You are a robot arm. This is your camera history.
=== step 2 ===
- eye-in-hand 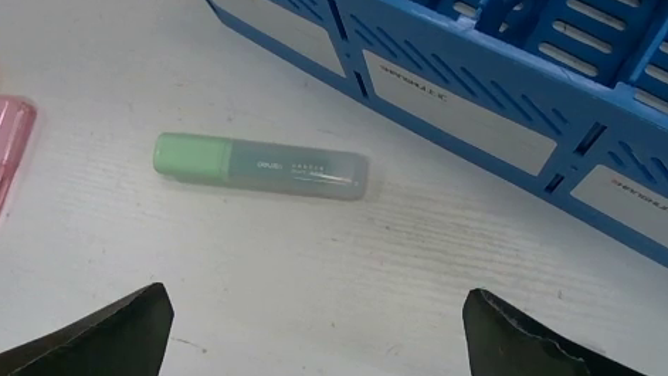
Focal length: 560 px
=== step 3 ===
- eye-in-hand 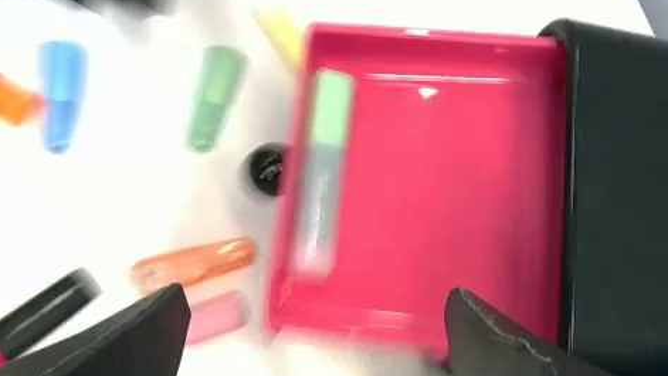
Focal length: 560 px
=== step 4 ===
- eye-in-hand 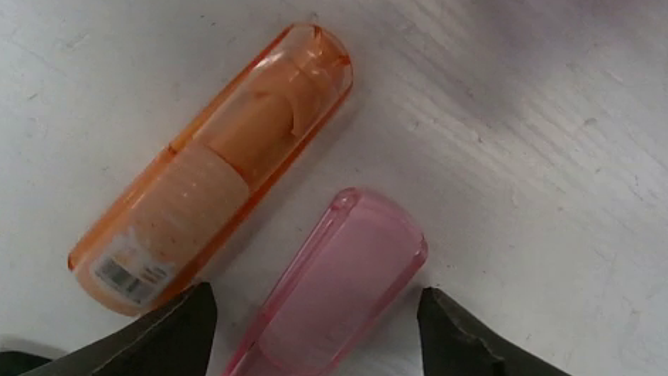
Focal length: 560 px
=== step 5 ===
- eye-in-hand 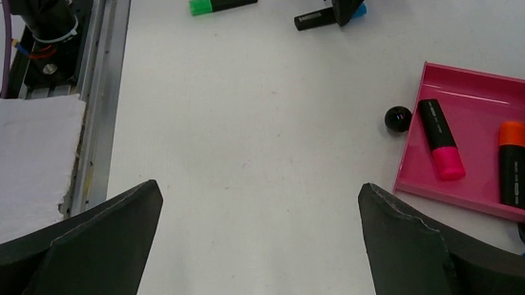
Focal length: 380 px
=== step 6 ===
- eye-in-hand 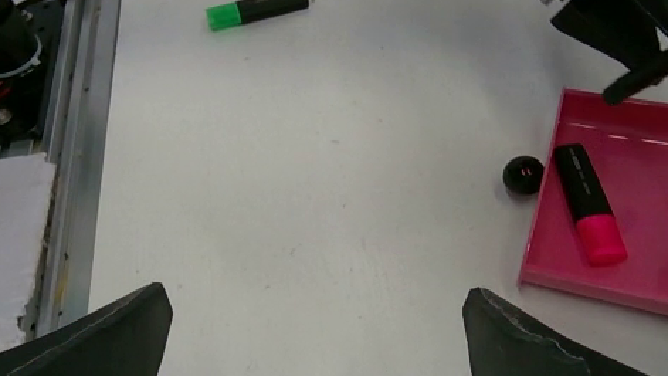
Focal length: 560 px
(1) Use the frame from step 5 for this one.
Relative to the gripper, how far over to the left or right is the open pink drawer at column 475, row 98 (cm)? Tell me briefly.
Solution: For the open pink drawer at column 475, row 98: 25 centimetres right.
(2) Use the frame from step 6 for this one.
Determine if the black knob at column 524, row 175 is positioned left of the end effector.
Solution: No.
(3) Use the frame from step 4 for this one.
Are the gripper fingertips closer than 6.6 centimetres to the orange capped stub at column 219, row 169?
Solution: Yes.
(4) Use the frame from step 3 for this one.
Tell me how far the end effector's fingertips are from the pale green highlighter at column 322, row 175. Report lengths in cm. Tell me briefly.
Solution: The gap is 17 centimetres.
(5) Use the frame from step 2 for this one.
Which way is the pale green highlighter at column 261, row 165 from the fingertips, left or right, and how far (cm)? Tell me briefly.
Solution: About 4 centimetres left, I think.
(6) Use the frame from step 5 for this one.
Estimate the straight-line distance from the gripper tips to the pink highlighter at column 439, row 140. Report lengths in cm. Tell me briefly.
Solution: approx 32 centimetres
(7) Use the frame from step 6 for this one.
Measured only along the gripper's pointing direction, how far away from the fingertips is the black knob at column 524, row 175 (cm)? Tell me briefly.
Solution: About 21 centimetres, forward only.
